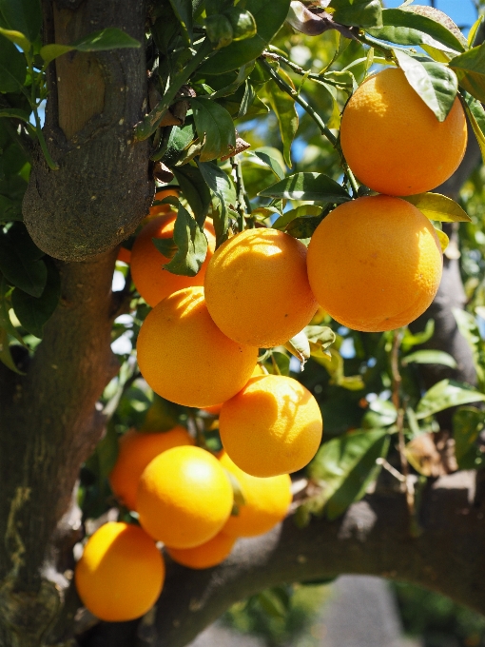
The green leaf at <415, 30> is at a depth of 57.8 cm.
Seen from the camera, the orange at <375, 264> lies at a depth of 55.4 cm.
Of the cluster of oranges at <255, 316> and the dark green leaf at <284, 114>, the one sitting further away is the dark green leaf.
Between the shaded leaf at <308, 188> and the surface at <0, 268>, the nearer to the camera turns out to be the shaded leaf at <308, 188>.
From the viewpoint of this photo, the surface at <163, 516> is 84.3 cm away.
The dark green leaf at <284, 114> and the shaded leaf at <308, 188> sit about 14.8 cm from each other.
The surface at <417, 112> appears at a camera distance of 54.4 cm.
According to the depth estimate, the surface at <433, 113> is 54.4 cm from the camera.
